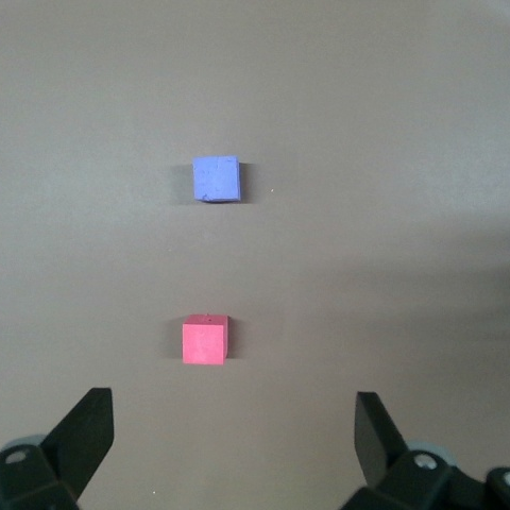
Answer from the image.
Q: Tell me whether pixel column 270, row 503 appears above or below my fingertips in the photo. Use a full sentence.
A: Pixel column 270, row 503 appears below the fingertips in the photo.
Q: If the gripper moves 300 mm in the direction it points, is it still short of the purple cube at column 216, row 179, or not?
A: Yes.
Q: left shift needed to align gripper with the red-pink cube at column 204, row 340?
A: Yes.
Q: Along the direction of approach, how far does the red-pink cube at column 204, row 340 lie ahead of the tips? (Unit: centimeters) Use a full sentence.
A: In the pointing direction, the distance still to close between the jaws and the red-pink cube at column 204, row 340 is 42.4 cm.
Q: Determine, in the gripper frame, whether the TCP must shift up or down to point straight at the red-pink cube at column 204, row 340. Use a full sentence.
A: To aim directly at the red-pink cube at column 204, row 340, the end effector must shift, in its own frame, down.
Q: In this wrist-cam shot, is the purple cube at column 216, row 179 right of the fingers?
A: No.
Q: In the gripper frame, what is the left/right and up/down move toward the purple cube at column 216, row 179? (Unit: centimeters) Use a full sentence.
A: The in-plane displacement from the gripper axis to the purple cube at column 216, row 179 amounts to 5.2 cm to the left and 13.8 cm up.
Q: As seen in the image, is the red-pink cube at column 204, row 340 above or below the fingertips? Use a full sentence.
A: In the image, the red-pink cube at column 204, row 340 is above the fingertips.
